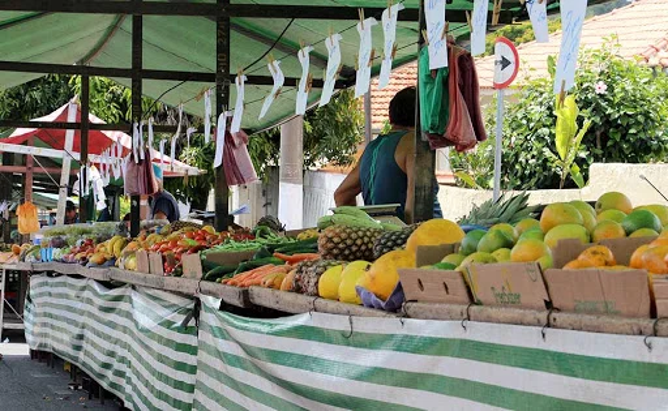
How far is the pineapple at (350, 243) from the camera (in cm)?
702.7
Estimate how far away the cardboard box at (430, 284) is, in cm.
457.0
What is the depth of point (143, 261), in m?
9.828
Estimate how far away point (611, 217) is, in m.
5.148
